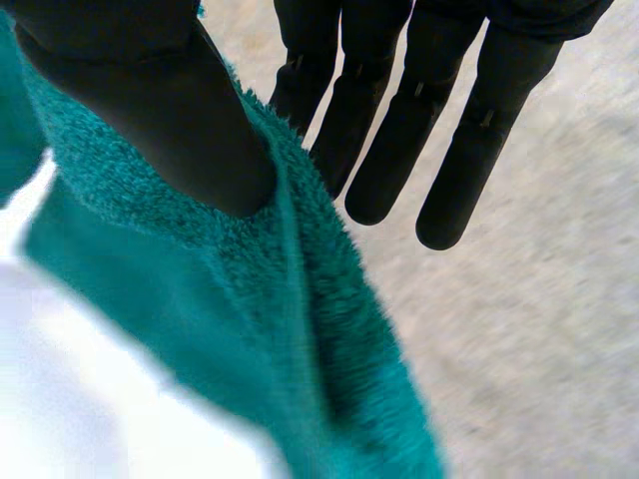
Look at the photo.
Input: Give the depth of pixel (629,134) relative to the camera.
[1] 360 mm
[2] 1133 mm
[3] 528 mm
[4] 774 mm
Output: [3]
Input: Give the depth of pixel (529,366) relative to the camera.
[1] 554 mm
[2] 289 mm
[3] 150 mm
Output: [1]
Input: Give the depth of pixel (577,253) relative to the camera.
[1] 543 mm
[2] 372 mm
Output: [1]
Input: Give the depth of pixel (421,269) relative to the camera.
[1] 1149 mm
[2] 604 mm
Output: [2]
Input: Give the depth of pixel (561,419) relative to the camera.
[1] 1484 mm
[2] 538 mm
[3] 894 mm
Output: [2]
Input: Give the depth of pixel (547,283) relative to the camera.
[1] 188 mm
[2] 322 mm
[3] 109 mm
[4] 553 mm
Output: [4]
